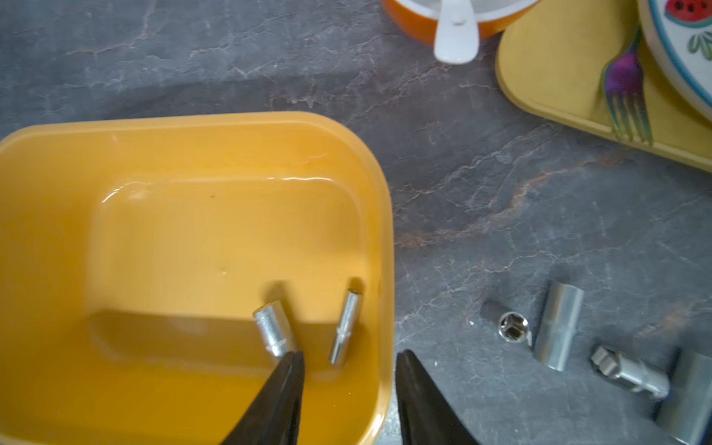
Question: Which direction, left or right, do you sweep the thicker socket at <274, 333> to get it closer to the gripper, as the camera sees it?
Answer: right

Question: After turning this image 90 degrees to the right, is the storage box at <192, 231> in the bottom or top half?
Answer: top

Question: If the thicker socket at <274, 333> is the target, is a rightward correction in the camera view the wrong move?
Answer: yes

